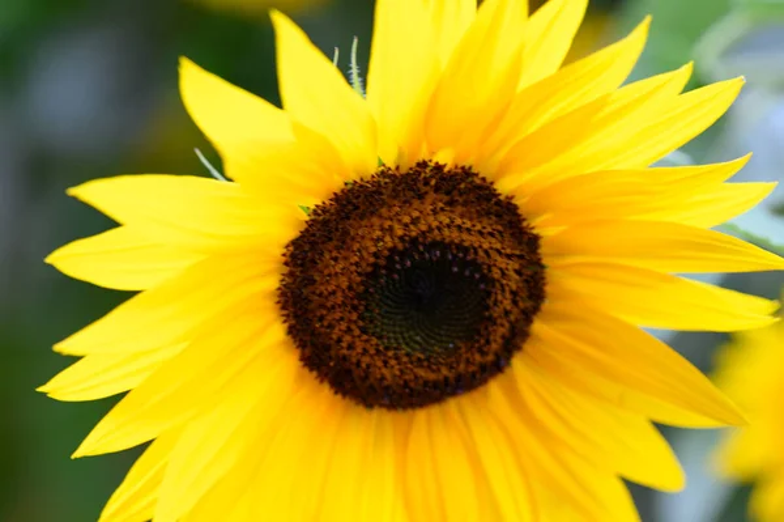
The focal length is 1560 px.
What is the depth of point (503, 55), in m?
0.338
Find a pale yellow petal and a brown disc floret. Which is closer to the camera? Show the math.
Pale yellow petal: pixel (194, 211), depth ≈ 34.4 cm
Brown disc floret: pixel (412, 285), depth ≈ 40.7 cm
Comparison: 34.4 < 40.7
Answer: pale yellow petal
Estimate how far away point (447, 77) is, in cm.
34.3
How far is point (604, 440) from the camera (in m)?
0.393
